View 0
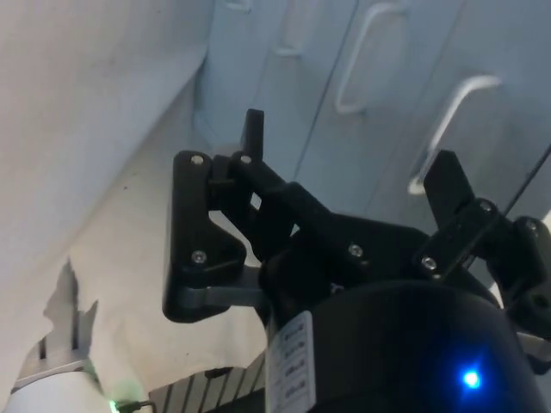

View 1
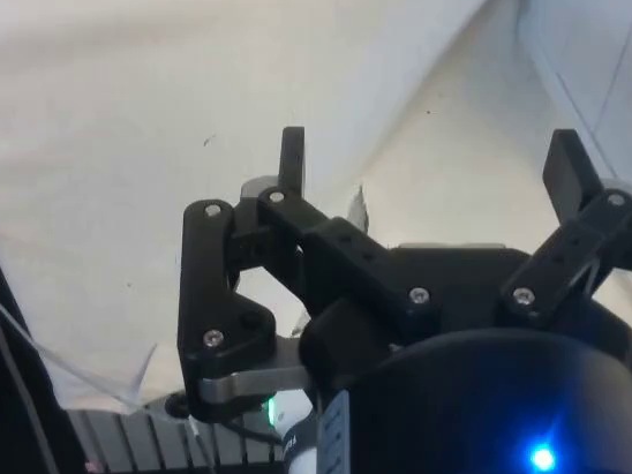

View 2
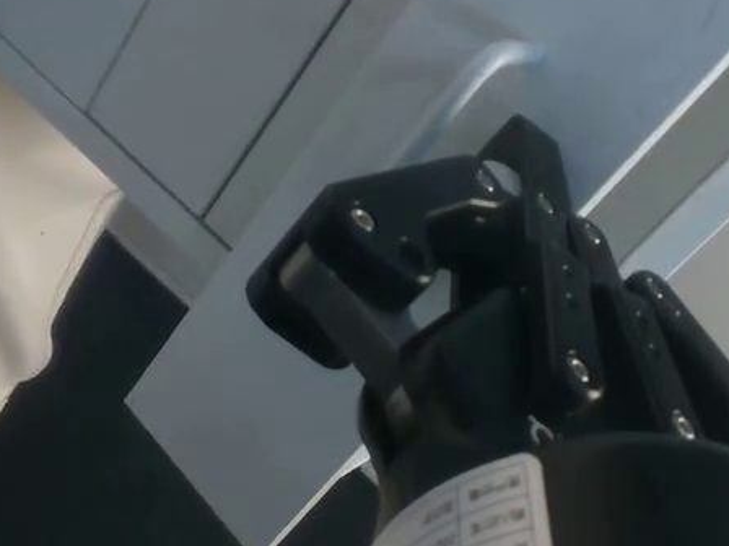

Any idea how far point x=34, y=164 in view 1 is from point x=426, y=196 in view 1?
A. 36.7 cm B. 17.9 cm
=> A
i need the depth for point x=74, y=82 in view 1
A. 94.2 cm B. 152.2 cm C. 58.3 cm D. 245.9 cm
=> C
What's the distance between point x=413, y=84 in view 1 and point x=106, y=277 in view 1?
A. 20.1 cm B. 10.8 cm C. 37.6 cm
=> C
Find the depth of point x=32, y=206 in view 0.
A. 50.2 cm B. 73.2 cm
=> A
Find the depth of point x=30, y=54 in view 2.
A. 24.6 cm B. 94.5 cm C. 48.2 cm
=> C
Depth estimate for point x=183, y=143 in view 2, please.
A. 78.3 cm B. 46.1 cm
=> B
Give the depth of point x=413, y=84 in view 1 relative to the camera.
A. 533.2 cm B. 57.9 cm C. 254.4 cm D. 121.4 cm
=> B
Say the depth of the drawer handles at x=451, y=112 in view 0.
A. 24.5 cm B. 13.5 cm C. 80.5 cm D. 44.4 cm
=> A
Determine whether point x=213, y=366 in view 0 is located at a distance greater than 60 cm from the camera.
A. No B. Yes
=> B
